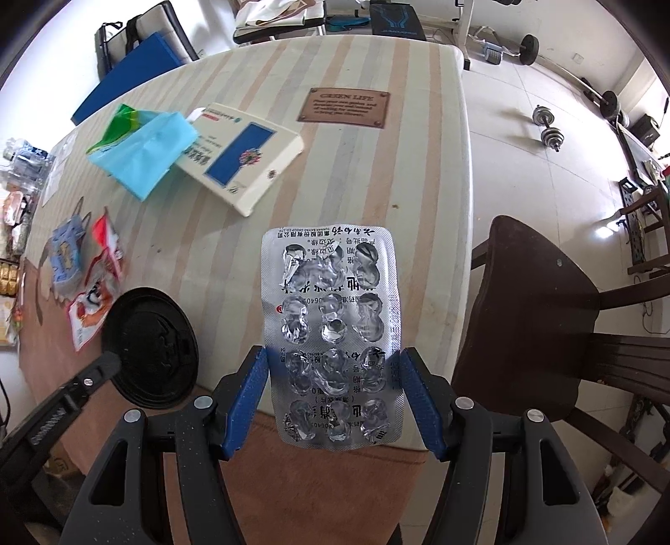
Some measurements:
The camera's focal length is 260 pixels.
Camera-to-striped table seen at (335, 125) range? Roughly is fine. The photo places the striped table seen at (335, 125) at a depth of 192 mm.
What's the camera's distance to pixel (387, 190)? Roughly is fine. Pixel (387, 190) lies at roughly 179 mm from the camera.
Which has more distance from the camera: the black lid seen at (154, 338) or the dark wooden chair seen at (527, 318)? Comparing the black lid seen at (154, 338) and the dark wooden chair seen at (527, 318), the more distant object is the dark wooden chair.
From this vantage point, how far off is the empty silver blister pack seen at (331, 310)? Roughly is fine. The scene depth at the empty silver blister pack seen at (331, 310) is 114 mm.
